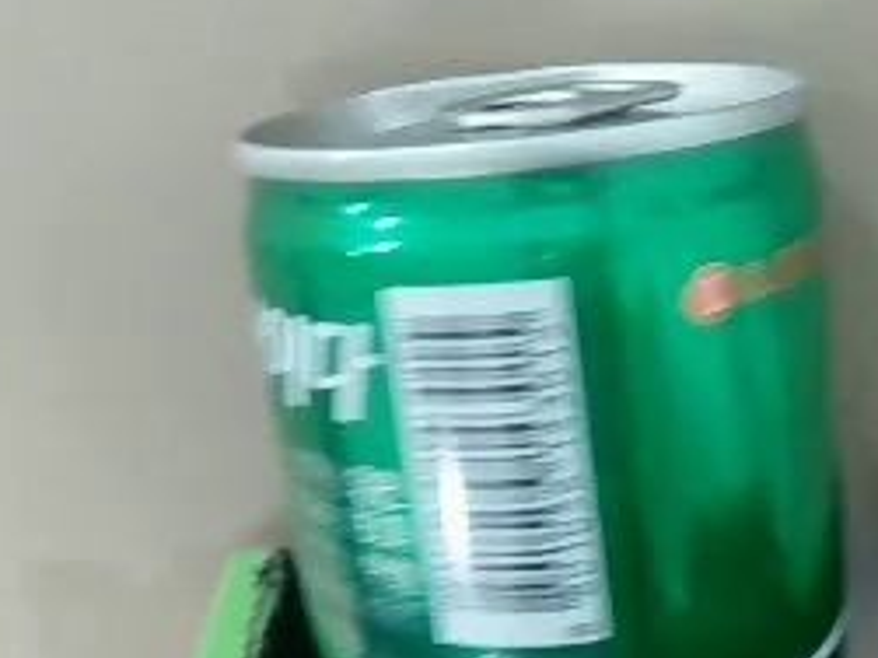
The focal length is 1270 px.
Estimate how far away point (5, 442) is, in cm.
15.1
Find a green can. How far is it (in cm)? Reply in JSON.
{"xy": [547, 306], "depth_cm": 9.3}
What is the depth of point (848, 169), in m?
0.140
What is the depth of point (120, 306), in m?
0.147
